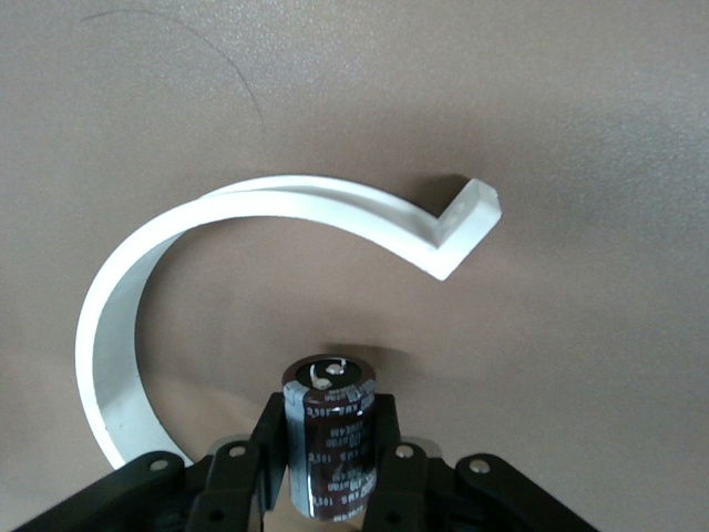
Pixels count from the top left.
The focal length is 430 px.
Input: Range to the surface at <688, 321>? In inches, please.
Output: 5.6 in
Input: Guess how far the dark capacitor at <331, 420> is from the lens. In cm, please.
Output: 12.5 cm
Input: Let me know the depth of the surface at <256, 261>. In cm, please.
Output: 15.5 cm
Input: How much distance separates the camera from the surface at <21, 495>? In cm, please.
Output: 21.9 cm
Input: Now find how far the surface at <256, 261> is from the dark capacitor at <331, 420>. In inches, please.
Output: 2.5 in
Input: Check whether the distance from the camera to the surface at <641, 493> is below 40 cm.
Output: Yes
